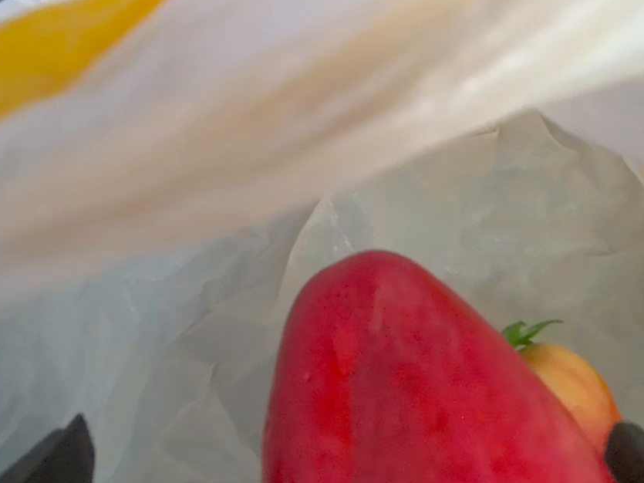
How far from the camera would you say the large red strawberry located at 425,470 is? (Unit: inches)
3.0 in, roughly.
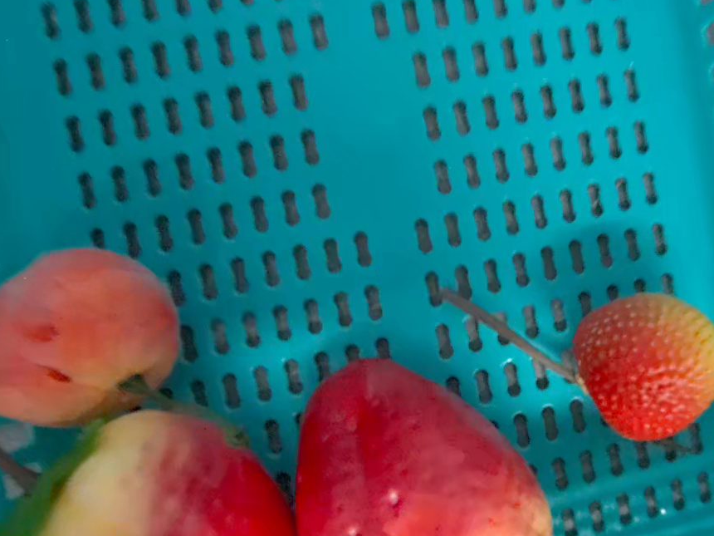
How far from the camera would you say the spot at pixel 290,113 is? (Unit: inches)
6.9 in, roughly.
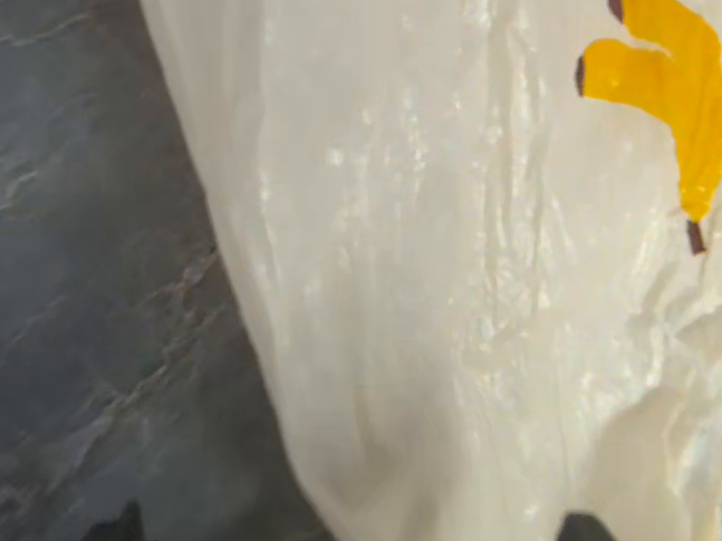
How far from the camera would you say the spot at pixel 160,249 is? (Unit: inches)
4.7 in, roughly.
